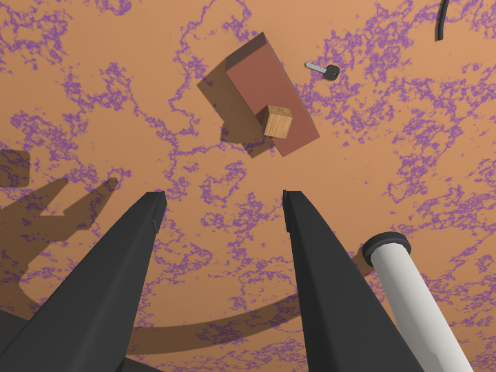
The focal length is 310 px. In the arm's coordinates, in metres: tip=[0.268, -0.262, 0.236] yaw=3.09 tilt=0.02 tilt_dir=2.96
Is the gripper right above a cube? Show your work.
Cube: at (277, 121)
Where the gripper would land: (232, 47)
Gap right in the image: about 0.051 m
Gap up in the image: about -0.059 m
Image right, in the arm's axes = (cos(yaw), sin(yaw)) = (cos(3.09), sin(3.09)) = (-0.999, 0.052)
Image up, in the arm's axes = (-sin(yaw), cos(yaw)) = (-0.052, -0.999)
Move = gap right * image right + gap up * image up = 0.051 * (-0.999, 0.052) + (-0.059) * (-0.052, -0.999) = (-0.048, 0.062) m
Goal = tip + move = (0.268, -0.262) + (-0.048, 0.062) = (0.220, -0.200) m
Length of the move = sqrt((-0.048)^2 + 0.062^2) = 0.078 m
Lined up (within 0.02 m)? 0.078 >= 0.02, so no
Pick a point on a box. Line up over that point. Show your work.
Box: at (271, 89)
Where the gripper would land: (232, 47)
Gap right in the image: about 0.046 m
Gap up in the image: about -0.032 m
Image right, in the arm's axes = (cos(yaw), sin(yaw)) = (cos(3.09), sin(3.09)) = (-0.999, 0.052)
Image up, in the arm's axes = (-sin(yaw), cos(yaw)) = (-0.052, -0.999)
Move = gap right * image right + gap up * image up = 0.046 * (-0.999, 0.052) + (-0.032) * (-0.052, -0.999) = (-0.044, 0.034) m
Goal = tip + move = (0.268, -0.262) + (-0.044, 0.034) = (0.224, -0.228) m
Length of the move = sqrt((-0.044)^2 + 0.034^2) = 0.056 m
Lined up to begin with (within 0.02 m)? 0.056 >= 0.02, so no
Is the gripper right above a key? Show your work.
Key: at (326, 71)
Where the gripper would land: (232, 47)
Gap right in the image: about 0.125 m
Gap up in the image: about -0.030 m
Image right, in the arm's axes = (cos(yaw), sin(yaw)) = (cos(3.09), sin(3.09)) = (-0.999, 0.052)
Image up, in the arm's axes = (-sin(yaw), cos(yaw)) = (-0.052, -0.999)
Move = gap right * image right + gap up * image up = 0.125 * (-0.999, 0.052) + (-0.030) * (-0.052, -0.999) = (-0.123, 0.036) m
Goal = tip + move = (0.268, -0.262) + (-0.123, 0.036) = (0.145, -0.226) m
Length of the move = sqrt((-0.123)^2 + 0.036^2) = 0.128 m
Lined up (within 0.02 m)? 0.128 >= 0.02, so no
